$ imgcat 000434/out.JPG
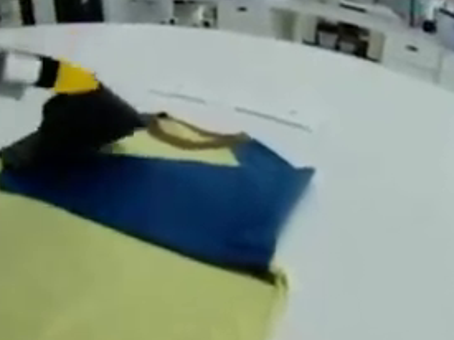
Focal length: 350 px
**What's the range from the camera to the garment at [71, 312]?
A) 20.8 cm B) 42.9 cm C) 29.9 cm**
A) 20.8 cm

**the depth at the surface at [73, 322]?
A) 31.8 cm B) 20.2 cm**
B) 20.2 cm

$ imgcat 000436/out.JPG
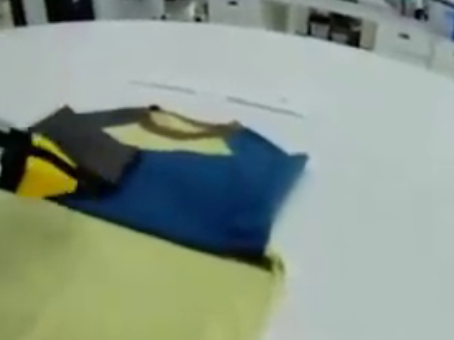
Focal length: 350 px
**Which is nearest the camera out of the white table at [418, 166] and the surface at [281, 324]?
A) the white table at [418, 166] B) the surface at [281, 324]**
B) the surface at [281, 324]

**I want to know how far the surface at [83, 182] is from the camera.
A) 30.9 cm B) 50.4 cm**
A) 30.9 cm

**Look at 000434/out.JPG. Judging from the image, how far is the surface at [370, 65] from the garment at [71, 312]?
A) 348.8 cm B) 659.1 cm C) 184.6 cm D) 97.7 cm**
D) 97.7 cm

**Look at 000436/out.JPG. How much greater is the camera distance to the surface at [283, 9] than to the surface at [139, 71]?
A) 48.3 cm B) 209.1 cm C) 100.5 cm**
B) 209.1 cm

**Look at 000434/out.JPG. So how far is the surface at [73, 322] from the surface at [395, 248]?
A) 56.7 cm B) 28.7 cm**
B) 28.7 cm

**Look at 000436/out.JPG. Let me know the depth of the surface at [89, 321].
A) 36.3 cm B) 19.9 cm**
B) 19.9 cm

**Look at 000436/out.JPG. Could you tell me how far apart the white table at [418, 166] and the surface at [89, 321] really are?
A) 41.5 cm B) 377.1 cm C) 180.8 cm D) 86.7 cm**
A) 41.5 cm

